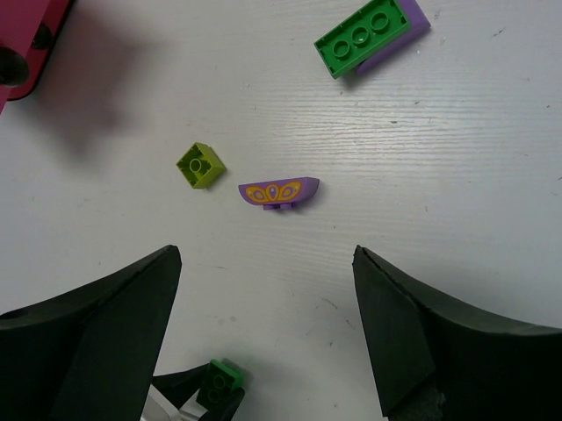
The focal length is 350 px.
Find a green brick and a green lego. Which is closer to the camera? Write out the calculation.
Green brick: at (223, 379), depth: about 32.6 cm
Green lego: at (379, 22), depth: about 25.2 cm
Depths: 25.2 < 32.6
Closer: green lego
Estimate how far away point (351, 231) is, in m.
0.293
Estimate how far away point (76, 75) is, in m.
0.414
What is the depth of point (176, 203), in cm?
36.3
